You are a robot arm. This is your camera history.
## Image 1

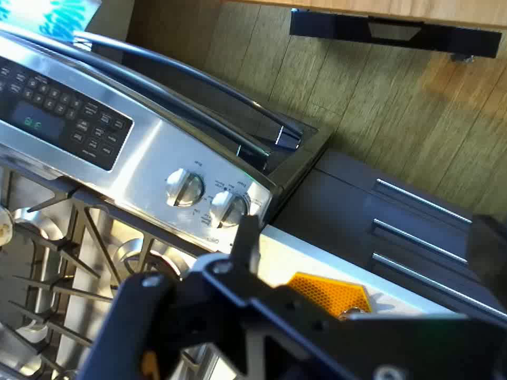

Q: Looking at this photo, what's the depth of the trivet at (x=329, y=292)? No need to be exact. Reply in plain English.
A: By my estimate, the trivet at (x=329, y=292) is 55 centimetres from the camera.
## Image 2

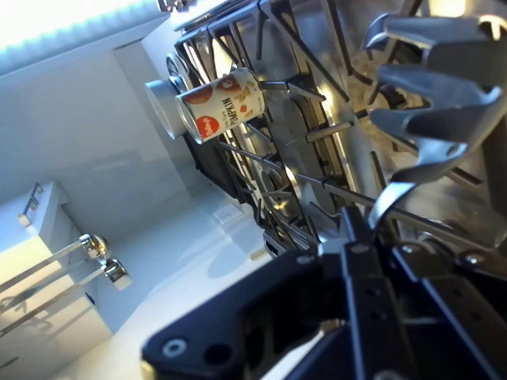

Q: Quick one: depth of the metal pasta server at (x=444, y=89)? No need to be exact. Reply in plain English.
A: The metal pasta server at (x=444, y=89) lies at roughly 14 centimetres from the camera.
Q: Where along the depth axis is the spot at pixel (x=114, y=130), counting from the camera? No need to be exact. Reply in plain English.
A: Looking through the camera, the spot at pixel (x=114, y=130) is about 156 centimetres away.
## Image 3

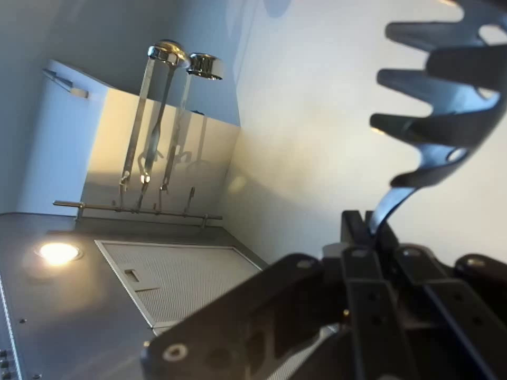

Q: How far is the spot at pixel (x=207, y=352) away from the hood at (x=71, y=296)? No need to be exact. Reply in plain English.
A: The real-world distance between the spot at pixel (x=207, y=352) and the hood at (x=71, y=296) is approximately 52 centimetres.
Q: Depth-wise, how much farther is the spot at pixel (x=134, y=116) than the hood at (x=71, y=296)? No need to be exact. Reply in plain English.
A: Relative to the camera, the spot at pixel (x=134, y=116) is deeper than the hood at (x=71, y=296) by 28 centimetres.
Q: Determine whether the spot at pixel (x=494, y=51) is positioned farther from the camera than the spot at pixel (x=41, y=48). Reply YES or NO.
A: NO
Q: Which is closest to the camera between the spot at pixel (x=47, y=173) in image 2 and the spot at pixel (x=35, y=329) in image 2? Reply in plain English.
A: Of the spot at pixel (x=47, y=173) in image 2 and the spot at pixel (x=35, y=329) in image 2, nearest the camera position is the spot at pixel (x=35, y=329) in image 2.
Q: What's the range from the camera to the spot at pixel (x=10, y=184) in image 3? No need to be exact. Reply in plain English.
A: The spot at pixel (x=10, y=184) in image 3 has a depth from the camera of 135 centimetres.
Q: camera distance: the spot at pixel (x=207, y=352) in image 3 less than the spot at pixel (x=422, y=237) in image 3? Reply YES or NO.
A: YES
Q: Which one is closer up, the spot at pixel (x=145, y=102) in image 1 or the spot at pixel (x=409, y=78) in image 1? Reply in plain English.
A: Between the spot at pixel (x=145, y=102) in image 1 and the spot at pixel (x=409, y=78) in image 1, the one closer to the camera is the spot at pixel (x=145, y=102) in image 1.
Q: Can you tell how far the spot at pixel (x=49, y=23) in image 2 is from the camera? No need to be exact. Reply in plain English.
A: Looking through the camera, the spot at pixel (x=49, y=23) in image 2 is about 124 centimetres away.
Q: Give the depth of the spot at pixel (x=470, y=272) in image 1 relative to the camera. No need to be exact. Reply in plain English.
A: The range from the camera to the spot at pixel (x=470, y=272) in image 1 is 69 centimetres.
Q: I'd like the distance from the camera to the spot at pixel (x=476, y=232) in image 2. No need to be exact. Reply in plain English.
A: Seen from the camera, the spot at pixel (x=476, y=232) in image 2 lies at a depth of 33 centimetres.
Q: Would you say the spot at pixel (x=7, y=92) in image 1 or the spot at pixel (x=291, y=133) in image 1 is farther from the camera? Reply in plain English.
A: Between the spot at pixel (x=7, y=92) in image 1 and the spot at pixel (x=291, y=133) in image 1, the more distant from the lens is the spot at pixel (x=291, y=133) in image 1.
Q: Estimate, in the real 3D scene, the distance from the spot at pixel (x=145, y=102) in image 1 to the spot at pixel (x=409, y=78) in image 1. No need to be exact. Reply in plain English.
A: distance from the spot at pixel (x=145, y=102) in image 1 to the spot at pixel (x=409, y=78) in image 1 is roughly 108 centimetres
